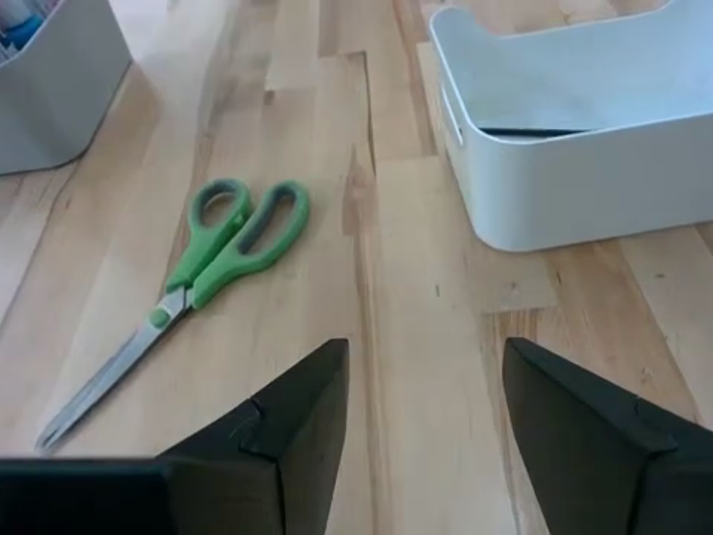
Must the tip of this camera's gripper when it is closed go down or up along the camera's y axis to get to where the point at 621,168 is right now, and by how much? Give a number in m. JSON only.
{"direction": "up", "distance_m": 0.064}

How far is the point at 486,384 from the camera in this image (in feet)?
0.697

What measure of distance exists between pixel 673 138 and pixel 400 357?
0.152 meters

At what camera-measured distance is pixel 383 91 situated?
37.0 centimetres

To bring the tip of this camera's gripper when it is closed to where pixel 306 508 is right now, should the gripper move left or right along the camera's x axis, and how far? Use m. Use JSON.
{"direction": "left", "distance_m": 0.024}

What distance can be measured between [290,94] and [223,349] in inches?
9.06

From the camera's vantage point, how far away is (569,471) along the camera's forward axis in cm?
7.5

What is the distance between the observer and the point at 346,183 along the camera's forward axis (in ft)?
1.019

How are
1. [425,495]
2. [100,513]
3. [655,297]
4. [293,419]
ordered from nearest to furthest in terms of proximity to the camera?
[100,513] → [293,419] → [425,495] → [655,297]

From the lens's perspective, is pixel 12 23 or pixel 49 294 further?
pixel 12 23

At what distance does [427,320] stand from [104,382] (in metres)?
0.162

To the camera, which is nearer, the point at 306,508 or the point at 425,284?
the point at 306,508

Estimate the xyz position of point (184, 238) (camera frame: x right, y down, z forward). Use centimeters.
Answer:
(-10.4, -1.8, 29.8)

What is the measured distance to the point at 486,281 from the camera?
0.805 feet

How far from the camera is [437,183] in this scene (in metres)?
0.297

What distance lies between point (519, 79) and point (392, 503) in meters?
0.264

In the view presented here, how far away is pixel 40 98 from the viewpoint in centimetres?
34.3

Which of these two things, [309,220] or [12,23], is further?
[12,23]

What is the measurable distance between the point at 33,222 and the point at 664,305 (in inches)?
15.01

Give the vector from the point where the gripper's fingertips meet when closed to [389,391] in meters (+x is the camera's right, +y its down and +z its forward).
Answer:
(-0.001, 0.036, 0.109)

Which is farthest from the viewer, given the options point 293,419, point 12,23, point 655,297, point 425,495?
point 12,23

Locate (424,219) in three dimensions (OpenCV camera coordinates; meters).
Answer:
(0.040, -0.028, 0.279)

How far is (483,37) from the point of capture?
28.8 centimetres

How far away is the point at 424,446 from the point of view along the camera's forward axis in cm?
20.0

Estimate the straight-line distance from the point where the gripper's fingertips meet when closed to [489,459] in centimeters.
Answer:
10.9

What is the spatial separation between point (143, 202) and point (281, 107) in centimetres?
12.8

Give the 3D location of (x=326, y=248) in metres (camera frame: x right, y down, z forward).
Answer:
(-0.017, -0.011, 0.278)
